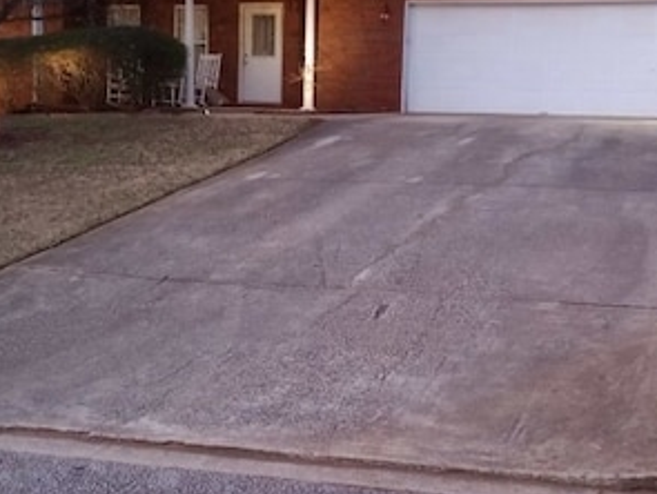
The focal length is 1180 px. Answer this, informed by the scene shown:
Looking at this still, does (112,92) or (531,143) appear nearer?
(531,143)

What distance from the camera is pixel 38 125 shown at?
19.0 meters

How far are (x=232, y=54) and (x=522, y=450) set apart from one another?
17.9 m

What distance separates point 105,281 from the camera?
10070 millimetres

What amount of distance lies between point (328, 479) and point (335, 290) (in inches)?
144

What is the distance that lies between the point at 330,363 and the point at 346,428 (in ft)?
3.92

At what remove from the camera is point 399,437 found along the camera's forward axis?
21.1 ft

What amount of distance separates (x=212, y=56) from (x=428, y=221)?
1205 centimetres

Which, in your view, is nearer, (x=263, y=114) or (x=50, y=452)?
(x=50, y=452)

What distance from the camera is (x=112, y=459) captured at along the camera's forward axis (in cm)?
622

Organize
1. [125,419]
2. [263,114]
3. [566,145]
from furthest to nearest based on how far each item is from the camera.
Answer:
[263,114], [566,145], [125,419]

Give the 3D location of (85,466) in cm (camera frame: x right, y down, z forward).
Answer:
(-125, 113, 609)

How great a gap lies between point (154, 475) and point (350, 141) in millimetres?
10828

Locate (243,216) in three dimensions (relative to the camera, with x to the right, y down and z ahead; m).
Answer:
(-0.87, -0.31, 12.13)

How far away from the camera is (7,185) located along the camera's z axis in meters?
14.4

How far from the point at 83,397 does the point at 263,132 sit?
1016 centimetres

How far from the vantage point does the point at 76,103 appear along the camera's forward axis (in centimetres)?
2098

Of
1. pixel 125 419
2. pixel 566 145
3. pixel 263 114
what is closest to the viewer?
pixel 125 419

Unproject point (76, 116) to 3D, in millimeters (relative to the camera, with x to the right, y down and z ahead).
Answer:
(-4219, -2184, 19888)

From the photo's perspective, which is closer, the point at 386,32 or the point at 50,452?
the point at 50,452

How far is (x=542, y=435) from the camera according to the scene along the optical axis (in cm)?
643

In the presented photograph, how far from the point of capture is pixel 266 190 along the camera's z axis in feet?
43.9

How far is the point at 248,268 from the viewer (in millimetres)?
10245
